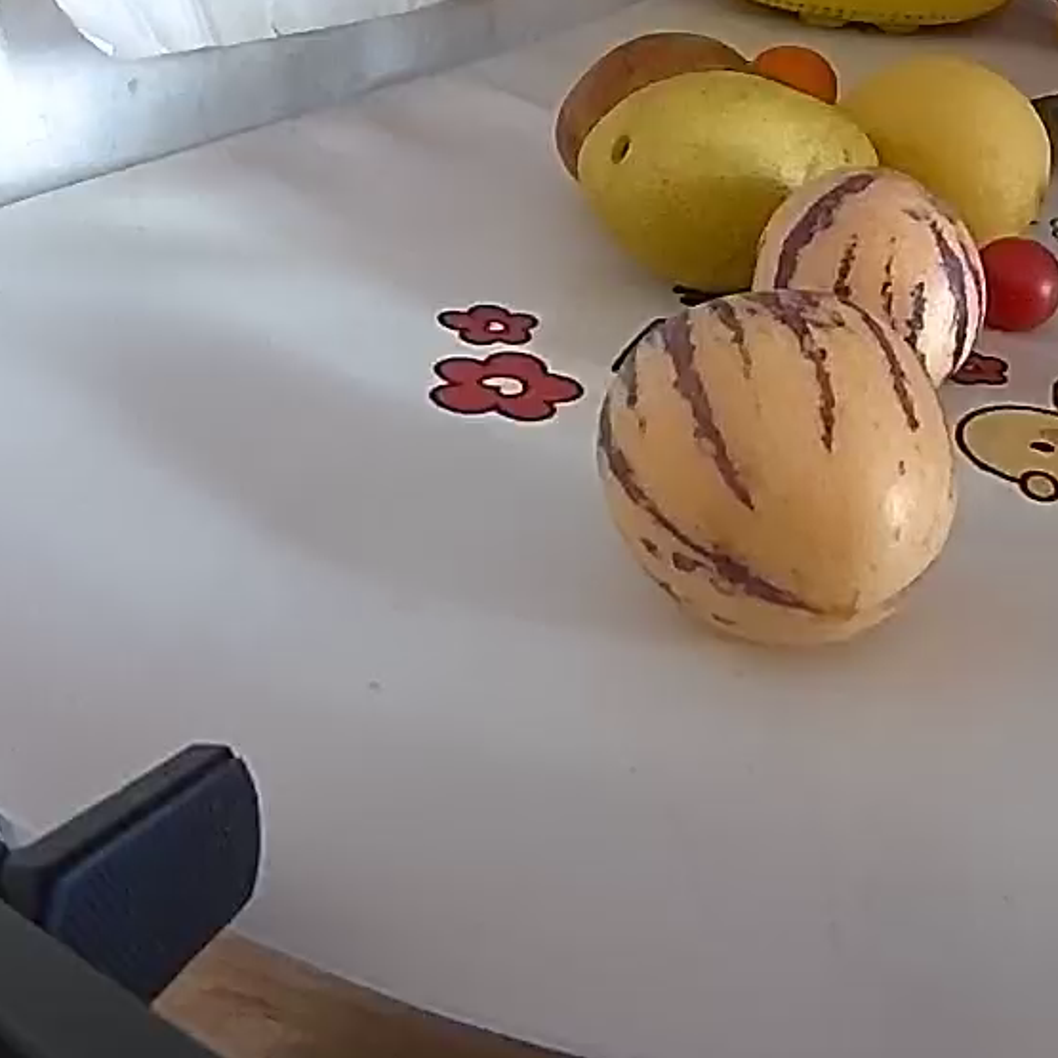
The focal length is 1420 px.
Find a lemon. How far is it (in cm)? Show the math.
Location: (956, 142)
Edges: (879, 71), (1044, 200)
Span in the image = √((1044 - 879)² + (200 - 71)²) = 209 px
Actual span ≈ 5.5 cm
Depth = focal length × actual span / span in the image = 1420 × 5.5 / 209 = 37.4 cm
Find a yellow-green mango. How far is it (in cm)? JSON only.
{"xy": [717, 172], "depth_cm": 31.4}
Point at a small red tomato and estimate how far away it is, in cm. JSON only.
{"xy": [1022, 281], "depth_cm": 33.1}
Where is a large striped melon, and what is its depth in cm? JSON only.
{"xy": [780, 467], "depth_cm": 18.9}
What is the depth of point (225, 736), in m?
0.179
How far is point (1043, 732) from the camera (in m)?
0.200
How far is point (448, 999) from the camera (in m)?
0.147
